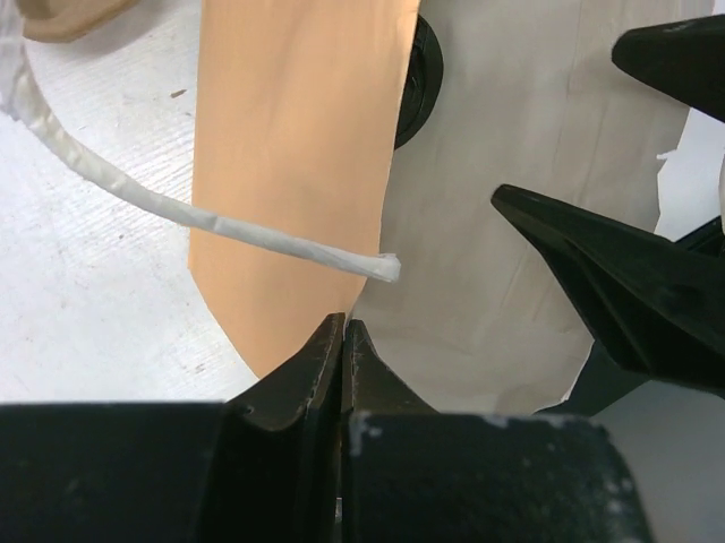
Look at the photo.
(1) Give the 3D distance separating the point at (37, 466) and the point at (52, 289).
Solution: About 397 mm.
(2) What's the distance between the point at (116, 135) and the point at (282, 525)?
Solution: I'd say 367 mm.
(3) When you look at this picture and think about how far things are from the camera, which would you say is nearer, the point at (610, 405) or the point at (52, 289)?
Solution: The point at (52, 289) is nearer the lens.
